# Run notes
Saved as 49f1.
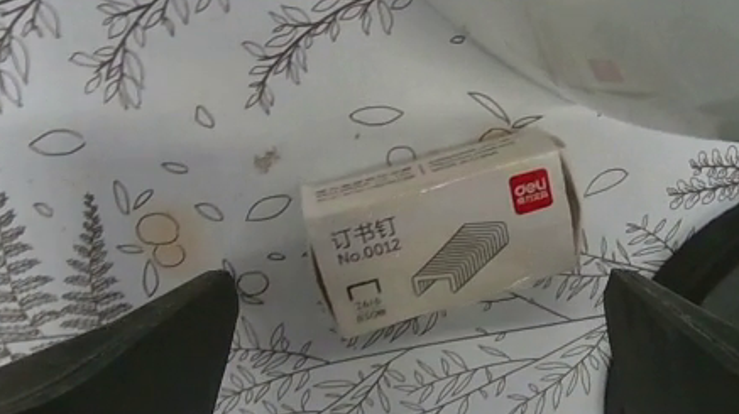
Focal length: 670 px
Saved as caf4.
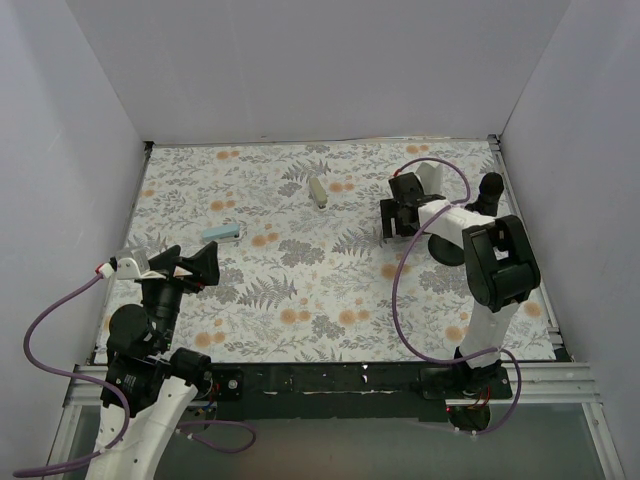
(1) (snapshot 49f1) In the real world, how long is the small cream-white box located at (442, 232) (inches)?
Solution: 2.3
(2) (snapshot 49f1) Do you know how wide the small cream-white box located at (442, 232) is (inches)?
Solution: 1.4
